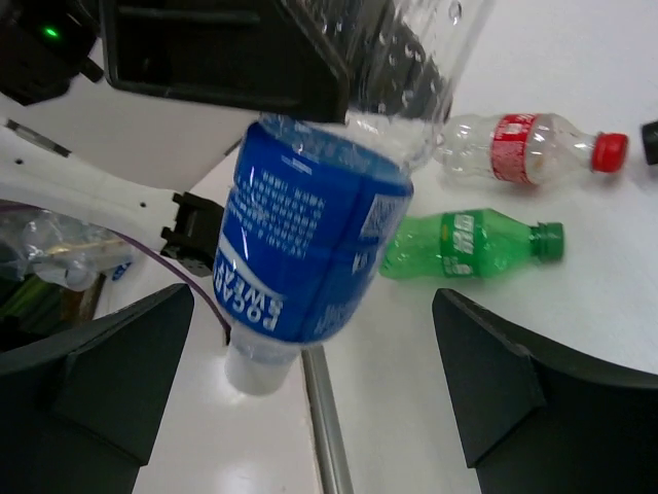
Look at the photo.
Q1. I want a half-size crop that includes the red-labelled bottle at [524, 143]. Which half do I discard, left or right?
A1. Left.

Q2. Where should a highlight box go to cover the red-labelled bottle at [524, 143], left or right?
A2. Right.

